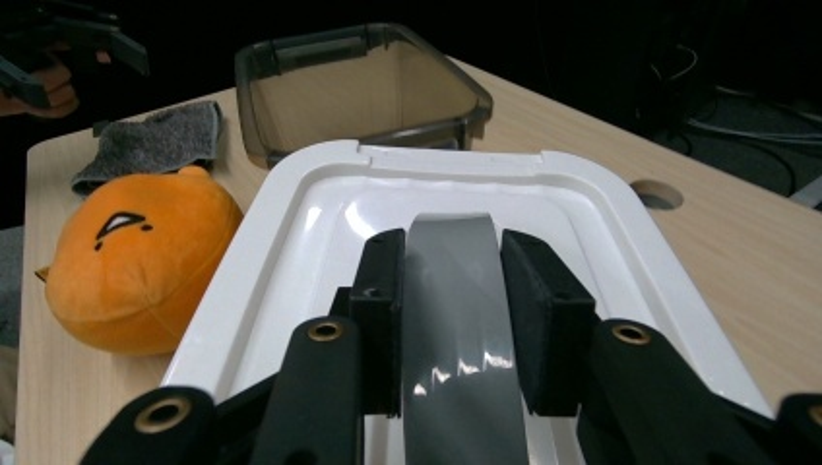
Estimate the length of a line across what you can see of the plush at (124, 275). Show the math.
True size ≈ 12.6 cm
Endpoints: (90, 344), (178, 171)
Size in the image = sqrt((178 - 90)^2 + (344 - 171)^2) = 194 px
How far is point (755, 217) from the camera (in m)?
0.367
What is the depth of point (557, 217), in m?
0.166
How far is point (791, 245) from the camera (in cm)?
34.1
